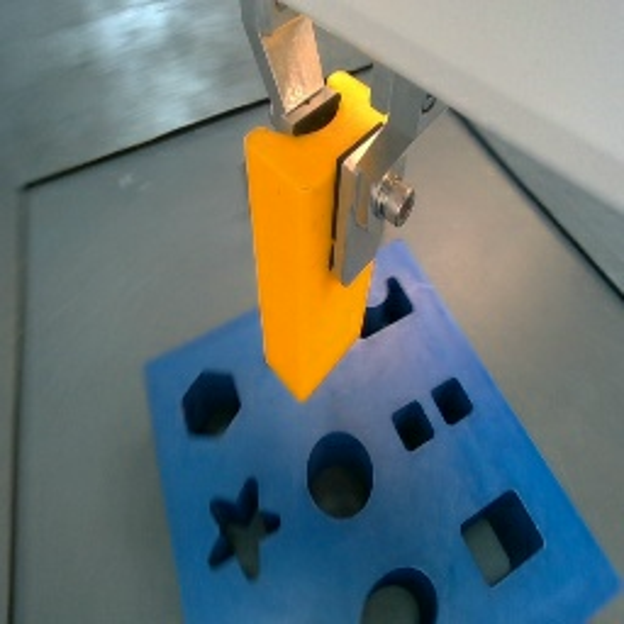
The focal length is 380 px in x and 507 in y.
Prompt: Range to the spot at pixel [62, 578]?
Response: About 26.7 centimeters.

Prompt: Range to the spot at pixel [271, 223]?
Response: About 13.2 centimeters.

Prompt: Range to the spot at pixel [578, 591]?
Response: About 21.1 centimeters.

